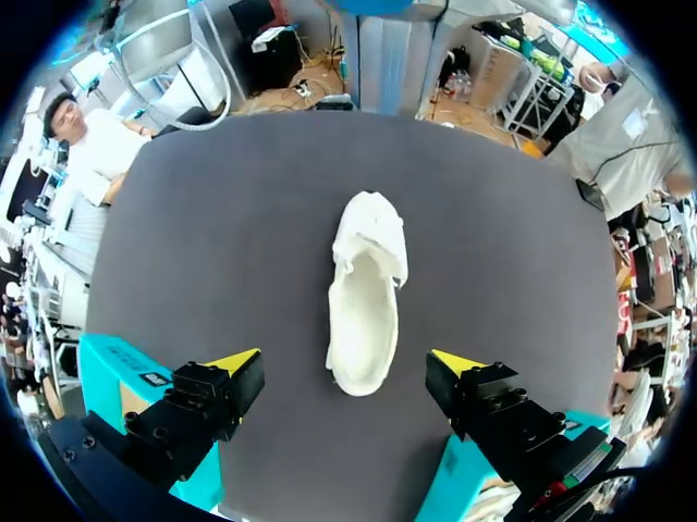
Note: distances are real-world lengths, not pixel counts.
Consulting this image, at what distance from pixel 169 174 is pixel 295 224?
438mm

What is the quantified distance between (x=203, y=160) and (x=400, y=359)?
0.614m

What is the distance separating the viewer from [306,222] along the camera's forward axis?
39.0 centimetres

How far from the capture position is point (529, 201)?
1.256ft

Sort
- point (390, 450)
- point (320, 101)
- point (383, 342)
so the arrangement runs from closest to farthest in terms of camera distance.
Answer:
point (383, 342) < point (390, 450) < point (320, 101)

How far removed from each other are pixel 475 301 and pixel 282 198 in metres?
0.388

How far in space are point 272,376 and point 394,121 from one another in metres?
0.572

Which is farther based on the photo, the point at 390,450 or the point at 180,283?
the point at 180,283

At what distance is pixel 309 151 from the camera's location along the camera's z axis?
430 mm

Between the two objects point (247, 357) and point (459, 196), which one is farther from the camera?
point (459, 196)

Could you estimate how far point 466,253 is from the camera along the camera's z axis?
361mm

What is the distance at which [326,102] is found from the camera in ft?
3.365

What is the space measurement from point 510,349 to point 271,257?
45.2 cm

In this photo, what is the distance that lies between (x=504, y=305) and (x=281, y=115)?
25.15 inches

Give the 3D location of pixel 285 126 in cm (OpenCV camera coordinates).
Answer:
(-14.2, -32.7, 45.5)

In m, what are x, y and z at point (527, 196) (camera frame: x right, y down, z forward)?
(0.412, -0.159, 0.386)

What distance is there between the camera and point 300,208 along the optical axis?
15.65 inches

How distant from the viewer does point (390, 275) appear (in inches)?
10.11

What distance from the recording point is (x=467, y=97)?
4.582 feet

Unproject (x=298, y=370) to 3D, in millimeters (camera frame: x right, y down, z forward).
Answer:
(-74, 163, 330)

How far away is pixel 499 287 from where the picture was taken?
34.3cm

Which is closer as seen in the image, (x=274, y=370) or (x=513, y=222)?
(x=274, y=370)

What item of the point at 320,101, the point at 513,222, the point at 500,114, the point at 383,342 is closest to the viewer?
the point at 383,342
